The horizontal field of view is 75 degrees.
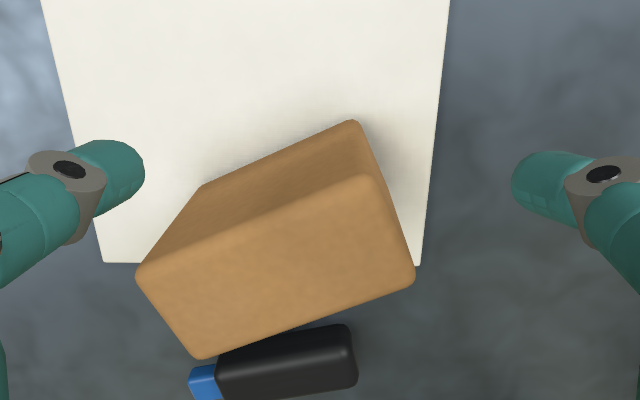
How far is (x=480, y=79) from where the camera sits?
1.002 ft

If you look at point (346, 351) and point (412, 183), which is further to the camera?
point (346, 351)

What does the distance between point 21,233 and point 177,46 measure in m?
0.236

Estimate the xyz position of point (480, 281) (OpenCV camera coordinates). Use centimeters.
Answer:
(14.4, 7.3, 37.5)

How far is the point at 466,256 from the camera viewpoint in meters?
0.365

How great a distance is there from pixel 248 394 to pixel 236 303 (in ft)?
0.637

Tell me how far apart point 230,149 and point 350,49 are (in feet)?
0.383

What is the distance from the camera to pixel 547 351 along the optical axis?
406 mm

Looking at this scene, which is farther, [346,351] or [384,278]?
[346,351]

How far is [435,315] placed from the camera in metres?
0.391

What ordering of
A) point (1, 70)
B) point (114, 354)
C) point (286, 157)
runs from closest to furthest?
point (286, 157)
point (1, 70)
point (114, 354)

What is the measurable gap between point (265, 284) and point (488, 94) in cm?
21.6

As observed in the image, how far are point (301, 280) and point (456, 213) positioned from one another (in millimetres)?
184

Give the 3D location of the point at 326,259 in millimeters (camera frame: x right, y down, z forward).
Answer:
(3, 30, 211)

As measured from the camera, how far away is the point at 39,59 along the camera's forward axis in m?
0.306

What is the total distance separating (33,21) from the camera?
0.971 ft

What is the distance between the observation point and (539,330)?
1.299 feet

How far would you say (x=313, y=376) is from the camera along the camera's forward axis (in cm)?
36.5

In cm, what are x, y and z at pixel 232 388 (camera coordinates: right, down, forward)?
(-7.8, 16.8, 37.3)

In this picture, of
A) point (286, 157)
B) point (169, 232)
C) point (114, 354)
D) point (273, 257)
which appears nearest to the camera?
point (273, 257)

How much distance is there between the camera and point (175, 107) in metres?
0.312

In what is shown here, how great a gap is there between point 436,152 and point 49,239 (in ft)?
0.918

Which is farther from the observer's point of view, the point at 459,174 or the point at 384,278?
the point at 459,174
